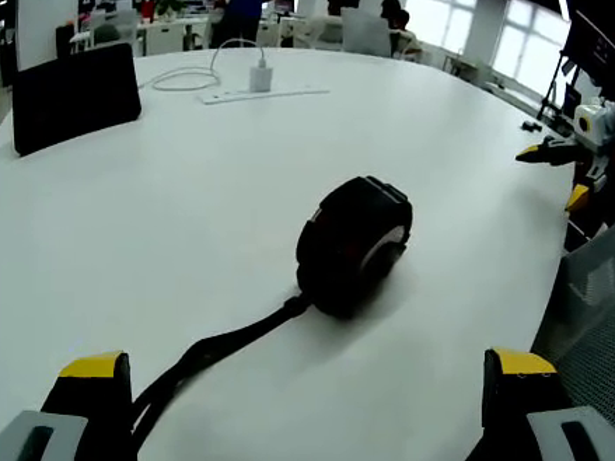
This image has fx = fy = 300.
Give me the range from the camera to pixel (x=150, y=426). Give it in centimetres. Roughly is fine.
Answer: 13 centimetres
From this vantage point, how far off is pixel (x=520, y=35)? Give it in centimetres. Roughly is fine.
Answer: 347 centimetres
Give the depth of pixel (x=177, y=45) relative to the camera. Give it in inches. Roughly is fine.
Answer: 100 inches
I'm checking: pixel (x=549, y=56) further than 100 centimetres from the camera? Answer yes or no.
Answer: yes
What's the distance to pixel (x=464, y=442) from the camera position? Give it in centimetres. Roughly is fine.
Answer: 14 centimetres
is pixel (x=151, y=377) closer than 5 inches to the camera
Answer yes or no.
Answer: no
